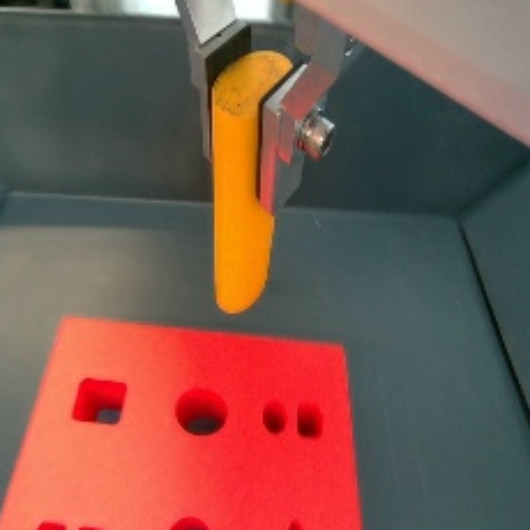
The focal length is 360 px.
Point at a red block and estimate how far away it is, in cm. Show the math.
Pixel: (134, 429)
Edge pixels: (31, 426), (351, 426)
Span in pixels = 351 − 31 = 320 px
Real span ≈ 22.7 cm
Depth = focal length × real span / span in pixels = 360 × 22.7 / 320 = 25.5 cm
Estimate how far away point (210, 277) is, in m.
0.372
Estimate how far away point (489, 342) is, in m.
0.344
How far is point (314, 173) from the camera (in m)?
0.398
